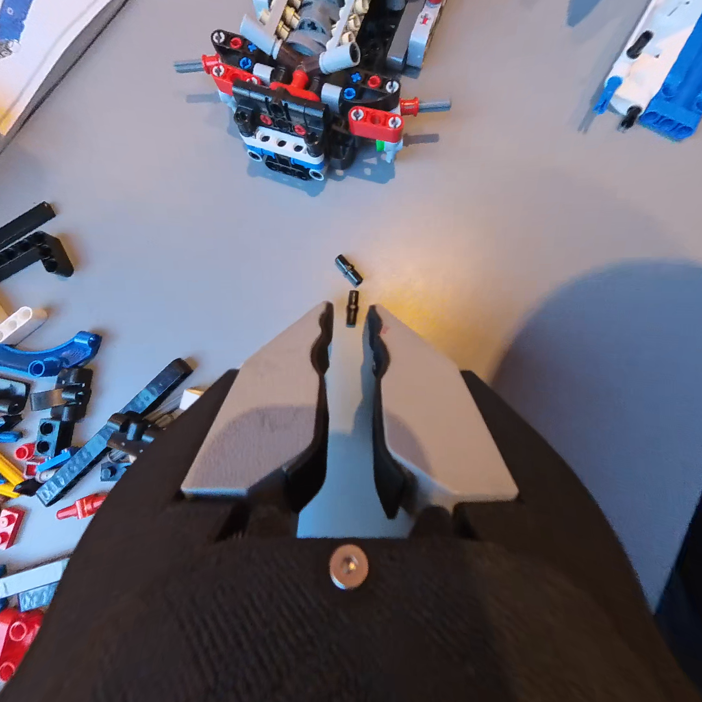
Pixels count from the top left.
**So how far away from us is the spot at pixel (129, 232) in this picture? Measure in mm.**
~164 mm

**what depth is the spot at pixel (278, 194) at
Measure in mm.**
~162 mm

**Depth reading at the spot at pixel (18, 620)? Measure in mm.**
~147 mm

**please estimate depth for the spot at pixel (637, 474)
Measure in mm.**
~145 mm

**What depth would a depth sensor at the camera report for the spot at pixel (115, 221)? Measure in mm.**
~164 mm

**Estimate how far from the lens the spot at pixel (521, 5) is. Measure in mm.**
~161 mm

